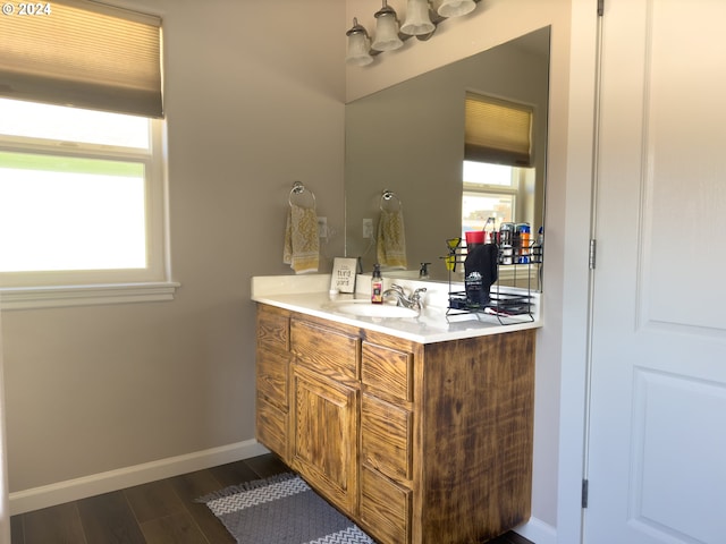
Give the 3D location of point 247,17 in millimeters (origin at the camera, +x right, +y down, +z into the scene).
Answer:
(-573, -1267, 2504)

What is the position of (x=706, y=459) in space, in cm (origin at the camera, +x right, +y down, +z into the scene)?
(100, 55, 147)

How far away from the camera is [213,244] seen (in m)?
2.46

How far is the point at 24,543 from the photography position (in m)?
1.88

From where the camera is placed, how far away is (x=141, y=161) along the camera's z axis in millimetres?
2336

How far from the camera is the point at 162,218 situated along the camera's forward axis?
2.38 m

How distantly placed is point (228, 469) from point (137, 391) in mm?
590

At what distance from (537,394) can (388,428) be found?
0.60 metres

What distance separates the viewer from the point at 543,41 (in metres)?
1.80

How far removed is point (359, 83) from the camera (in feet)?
9.06

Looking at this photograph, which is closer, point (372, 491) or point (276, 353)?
point (372, 491)

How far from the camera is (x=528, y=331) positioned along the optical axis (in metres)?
1.84

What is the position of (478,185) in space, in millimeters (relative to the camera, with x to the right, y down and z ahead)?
(479, -361, 2094)

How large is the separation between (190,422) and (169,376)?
255 millimetres

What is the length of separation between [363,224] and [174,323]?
109 centimetres

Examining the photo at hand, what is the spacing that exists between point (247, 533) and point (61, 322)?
1170mm

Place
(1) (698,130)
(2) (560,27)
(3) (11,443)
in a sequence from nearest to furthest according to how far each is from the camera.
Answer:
(1) (698,130) < (2) (560,27) < (3) (11,443)

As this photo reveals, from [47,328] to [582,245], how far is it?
214cm

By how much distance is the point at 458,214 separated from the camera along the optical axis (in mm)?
2188

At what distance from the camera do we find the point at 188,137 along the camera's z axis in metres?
2.37

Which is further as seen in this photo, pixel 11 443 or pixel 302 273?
pixel 302 273

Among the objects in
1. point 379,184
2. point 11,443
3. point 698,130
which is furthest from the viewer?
point 379,184

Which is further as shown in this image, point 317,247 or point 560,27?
point 317,247
